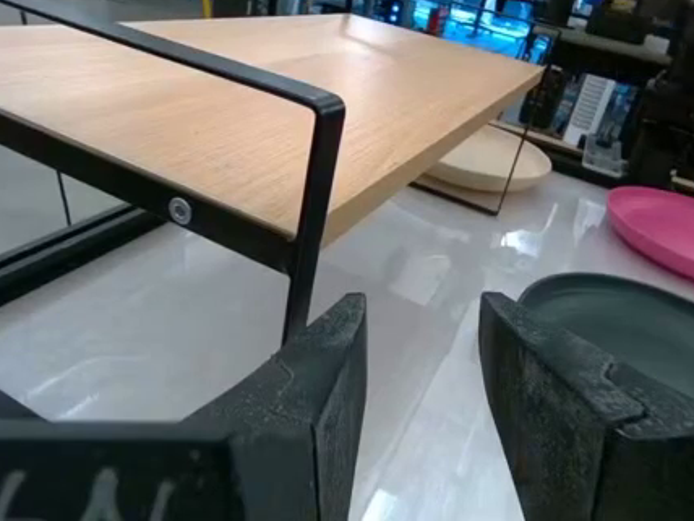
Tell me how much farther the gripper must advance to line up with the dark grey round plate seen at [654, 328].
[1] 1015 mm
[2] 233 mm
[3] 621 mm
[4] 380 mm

[2] 233 mm

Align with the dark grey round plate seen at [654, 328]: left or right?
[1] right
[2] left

[1] right

